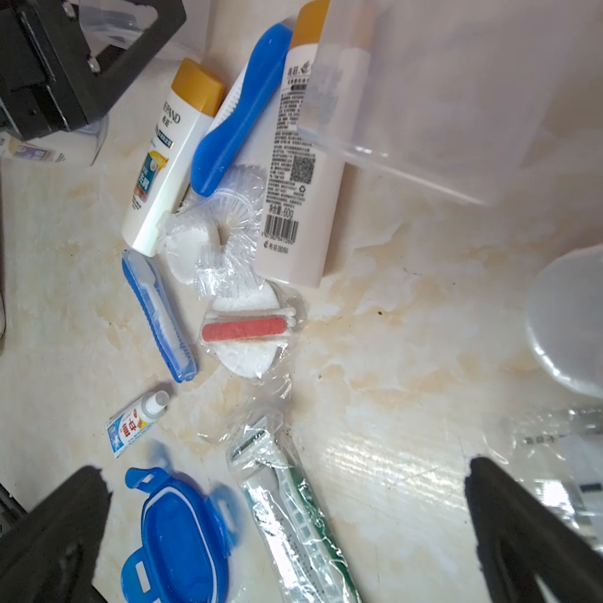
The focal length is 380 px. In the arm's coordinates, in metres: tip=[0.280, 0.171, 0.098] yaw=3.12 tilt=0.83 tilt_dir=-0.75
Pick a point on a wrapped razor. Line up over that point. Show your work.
Wrapped razor: at (286, 523)
Spot straight below the gripper: (419, 403)
Offset right in the image ≈ -0.069 m
Offset up in the image ≈ -0.068 m
Image right, in the arm's axes = (cos(yaw), sin(yaw)) = (cos(3.12), sin(3.12)) = (-1.000, 0.022)
Image up, in the arm's axes = (-sin(yaw), cos(yaw)) = (-0.022, -1.000)
Move = offset right · image right + offset up · image up = -0.069 · (-1.000, 0.022) + (-0.068) · (-0.022, -1.000) = (0.070, 0.066) m
Goal = tip + move = (0.280, 0.171) + (0.070, 0.066) = (0.350, 0.237) m
Distance to move = √(0.070² + 0.066²) = 0.096 m
Lined up before moving (within 0.02 m)? 0.096 ≥ 0.02, so no
